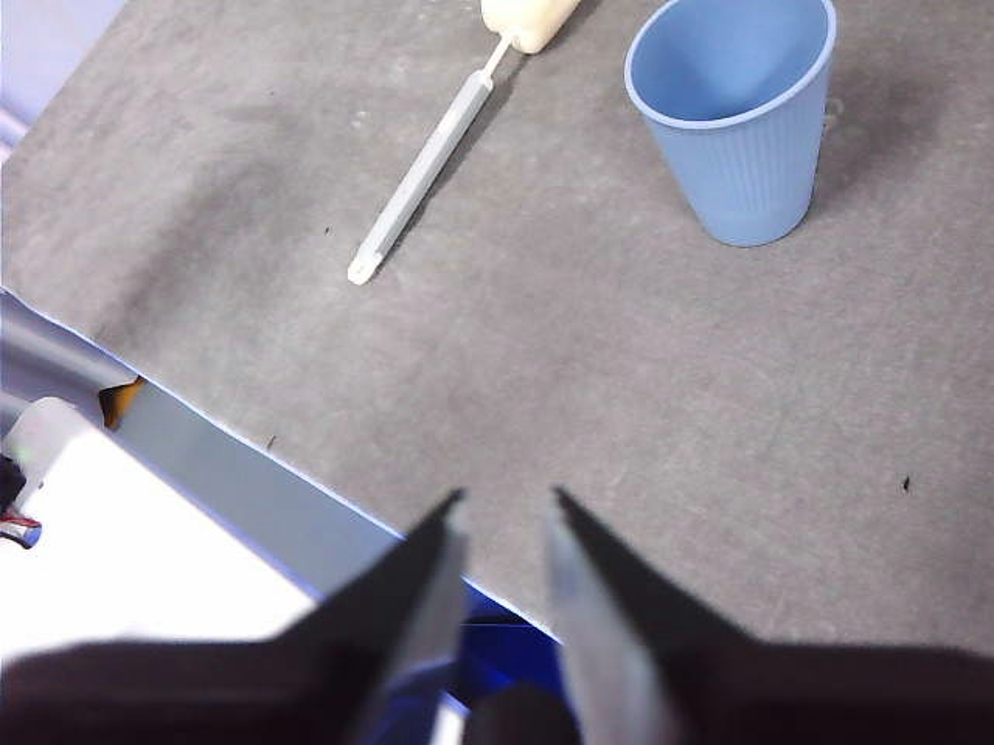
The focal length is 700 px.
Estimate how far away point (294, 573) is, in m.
0.416
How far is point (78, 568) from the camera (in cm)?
45.3
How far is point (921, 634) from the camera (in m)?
0.270
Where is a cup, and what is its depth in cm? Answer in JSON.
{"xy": [726, 76], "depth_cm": 33.9}
